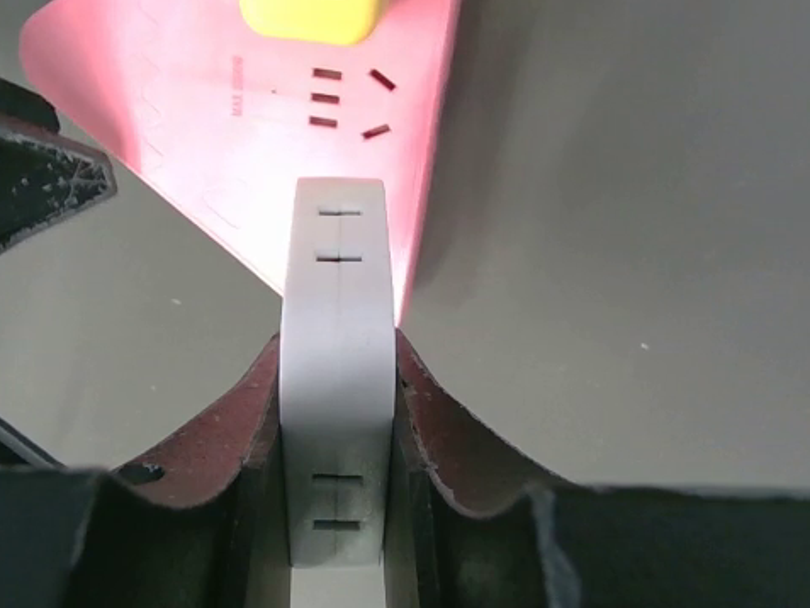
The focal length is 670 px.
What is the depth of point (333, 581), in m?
0.306
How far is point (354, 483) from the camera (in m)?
0.110
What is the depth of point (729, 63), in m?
0.165
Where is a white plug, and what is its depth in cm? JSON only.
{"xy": [337, 245], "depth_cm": 11.8}
